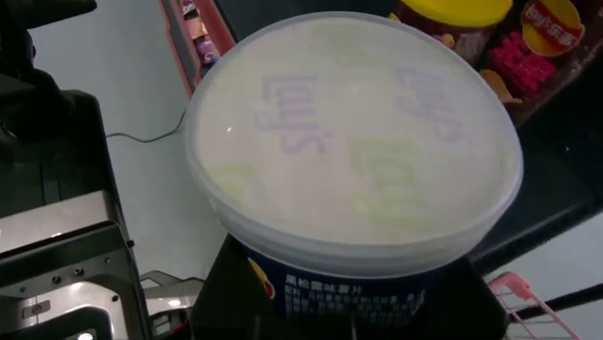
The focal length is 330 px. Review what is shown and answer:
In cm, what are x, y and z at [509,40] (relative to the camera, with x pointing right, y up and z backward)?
(18.4, 11.5, -29.4)

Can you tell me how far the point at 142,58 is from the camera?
5.545ft

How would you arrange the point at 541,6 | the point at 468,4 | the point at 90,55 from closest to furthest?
the point at 468,4 < the point at 541,6 < the point at 90,55

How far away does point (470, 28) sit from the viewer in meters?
0.184

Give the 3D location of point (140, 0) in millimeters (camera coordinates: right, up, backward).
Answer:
(-938, 987, -1928)

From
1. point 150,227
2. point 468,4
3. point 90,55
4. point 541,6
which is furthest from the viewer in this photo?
point 90,55

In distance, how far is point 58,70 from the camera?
166.1 cm

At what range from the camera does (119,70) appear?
165.5 cm

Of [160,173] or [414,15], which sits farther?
[160,173]

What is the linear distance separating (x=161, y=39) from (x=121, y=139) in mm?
625

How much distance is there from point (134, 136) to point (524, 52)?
58.90 inches

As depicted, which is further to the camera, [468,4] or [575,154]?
[575,154]

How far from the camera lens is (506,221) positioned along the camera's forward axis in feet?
1.136

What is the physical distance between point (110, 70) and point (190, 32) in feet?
2.638

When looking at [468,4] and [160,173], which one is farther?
[160,173]

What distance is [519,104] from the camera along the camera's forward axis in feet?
1.003

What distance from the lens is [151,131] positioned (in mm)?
1471

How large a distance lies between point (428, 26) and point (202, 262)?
1185mm

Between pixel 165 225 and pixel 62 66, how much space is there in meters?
1.084

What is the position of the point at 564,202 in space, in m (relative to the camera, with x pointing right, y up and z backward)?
(0.291, -0.036, -0.368)

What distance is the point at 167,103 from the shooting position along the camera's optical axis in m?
1.545

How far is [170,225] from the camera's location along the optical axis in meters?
1.285

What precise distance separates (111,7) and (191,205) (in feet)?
4.558
